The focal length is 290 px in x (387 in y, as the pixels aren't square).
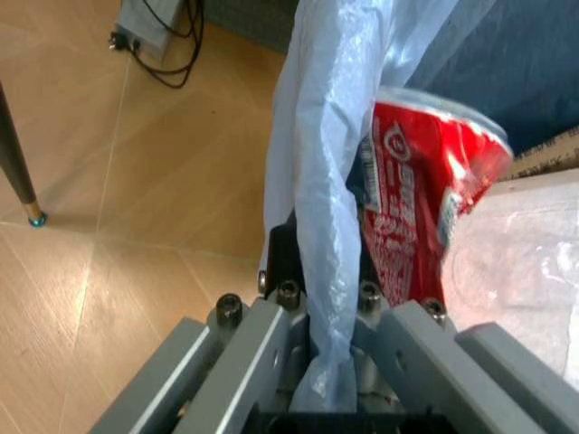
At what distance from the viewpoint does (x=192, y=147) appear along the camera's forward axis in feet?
2.889

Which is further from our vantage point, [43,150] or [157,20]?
[157,20]

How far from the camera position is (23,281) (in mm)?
667

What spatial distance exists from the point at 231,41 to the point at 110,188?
0.538 m

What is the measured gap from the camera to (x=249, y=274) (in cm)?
86.5

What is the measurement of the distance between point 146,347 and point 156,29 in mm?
676

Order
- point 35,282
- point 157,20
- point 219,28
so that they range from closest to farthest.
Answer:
point 35,282 → point 157,20 → point 219,28

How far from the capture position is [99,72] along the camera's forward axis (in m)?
0.825

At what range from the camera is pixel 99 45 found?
84.0 centimetres

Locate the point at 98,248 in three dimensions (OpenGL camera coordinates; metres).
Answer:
(-0.478, -0.058, -0.735)

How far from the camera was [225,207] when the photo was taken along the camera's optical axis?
88.2 centimetres

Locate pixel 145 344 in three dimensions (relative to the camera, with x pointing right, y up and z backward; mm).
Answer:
(-355, -237, -726)

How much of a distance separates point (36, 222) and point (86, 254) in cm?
11.8

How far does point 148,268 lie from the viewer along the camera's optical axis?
2.516 feet

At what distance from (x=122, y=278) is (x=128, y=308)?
0.191 feet

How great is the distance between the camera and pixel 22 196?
59.6 centimetres

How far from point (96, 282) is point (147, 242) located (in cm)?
13.4

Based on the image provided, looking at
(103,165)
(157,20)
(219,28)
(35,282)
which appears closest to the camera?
(35,282)

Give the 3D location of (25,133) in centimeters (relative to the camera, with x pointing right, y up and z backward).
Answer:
(-65.5, 15.7, -72.8)

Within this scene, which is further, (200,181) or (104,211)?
(200,181)

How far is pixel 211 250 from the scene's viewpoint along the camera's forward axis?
33.02 inches

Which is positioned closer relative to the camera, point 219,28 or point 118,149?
point 118,149

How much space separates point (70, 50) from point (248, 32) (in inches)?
20.77
